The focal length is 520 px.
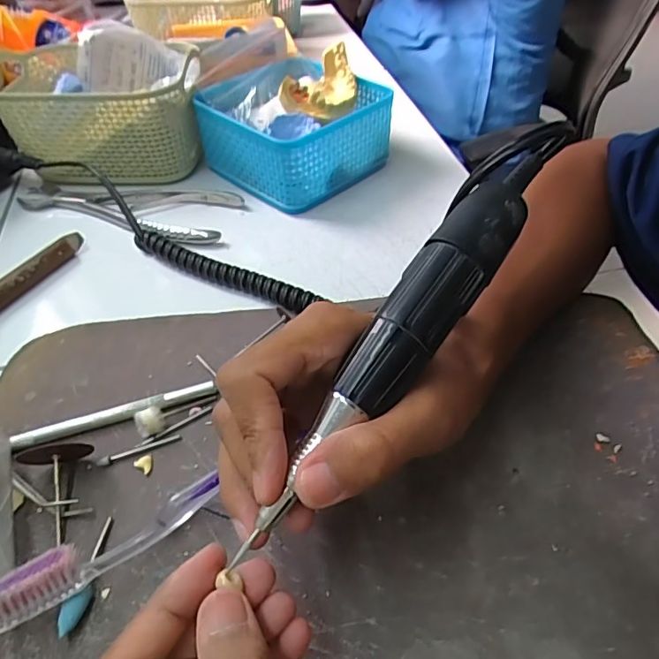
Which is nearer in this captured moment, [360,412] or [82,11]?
[360,412]

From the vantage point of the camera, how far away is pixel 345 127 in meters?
0.412

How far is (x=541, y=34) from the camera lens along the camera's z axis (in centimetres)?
98.9

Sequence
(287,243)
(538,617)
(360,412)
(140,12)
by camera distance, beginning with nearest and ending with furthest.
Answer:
(360,412) < (538,617) < (287,243) < (140,12)

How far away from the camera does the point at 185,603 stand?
16.8 cm

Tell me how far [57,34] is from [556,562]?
2.334ft

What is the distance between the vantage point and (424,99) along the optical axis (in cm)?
103.8

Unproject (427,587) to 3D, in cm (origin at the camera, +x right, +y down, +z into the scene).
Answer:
(4.2, 11.0, 22.1)

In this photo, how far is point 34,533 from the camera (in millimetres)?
244

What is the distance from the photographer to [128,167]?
1.453 ft

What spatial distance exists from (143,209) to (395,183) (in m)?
0.218

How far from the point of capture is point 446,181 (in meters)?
0.459

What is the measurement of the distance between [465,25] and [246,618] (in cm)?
106.1

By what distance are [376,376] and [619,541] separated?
0.146 meters

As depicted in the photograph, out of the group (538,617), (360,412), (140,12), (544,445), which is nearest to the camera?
(360,412)

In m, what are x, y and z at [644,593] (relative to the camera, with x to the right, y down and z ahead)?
(0.132, 0.111, 0.218)

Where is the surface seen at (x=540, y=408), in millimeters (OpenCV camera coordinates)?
(115, 43, 282)

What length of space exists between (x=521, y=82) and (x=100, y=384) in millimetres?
1020

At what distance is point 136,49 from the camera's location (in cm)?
47.4

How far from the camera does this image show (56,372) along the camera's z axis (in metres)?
0.308

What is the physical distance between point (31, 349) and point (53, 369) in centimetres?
3.0

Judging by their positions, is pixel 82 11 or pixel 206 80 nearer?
pixel 206 80

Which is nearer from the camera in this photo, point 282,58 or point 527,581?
point 527,581
